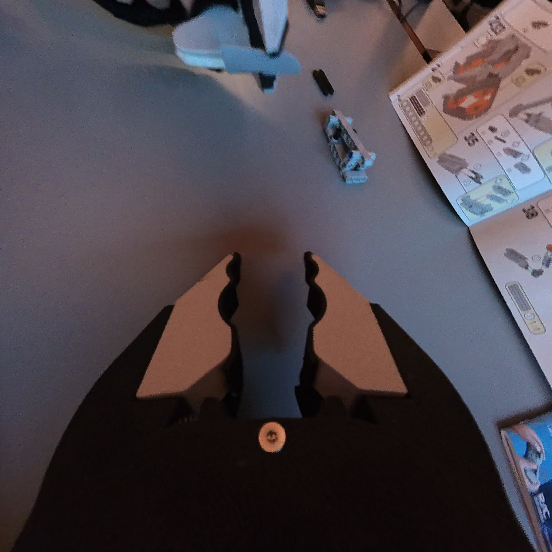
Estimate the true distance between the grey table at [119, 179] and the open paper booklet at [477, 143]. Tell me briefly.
Around 30.0 cm.
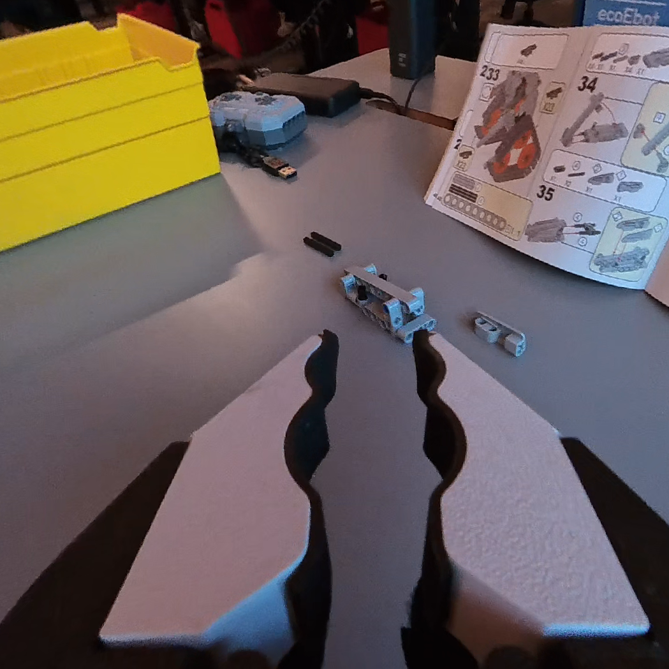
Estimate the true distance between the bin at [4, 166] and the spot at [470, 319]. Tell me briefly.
Around 35.5 cm.
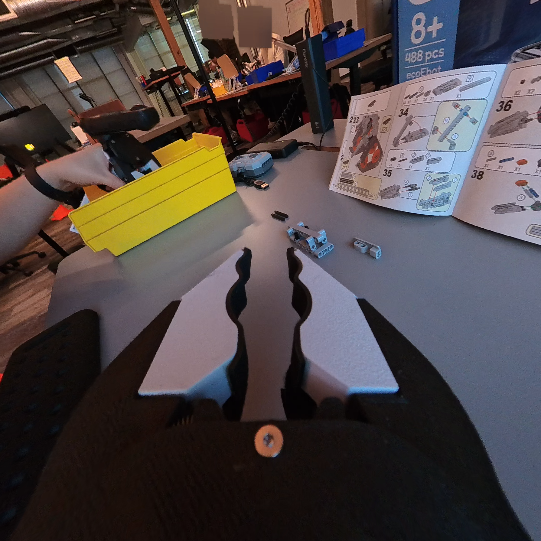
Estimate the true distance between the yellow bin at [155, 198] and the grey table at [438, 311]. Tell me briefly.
Around 44.5 cm.
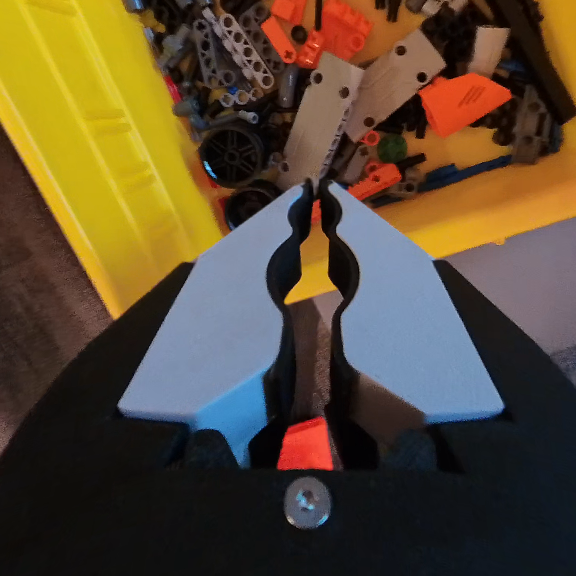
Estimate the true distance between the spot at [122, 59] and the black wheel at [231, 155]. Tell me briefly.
Around 6.2 cm.
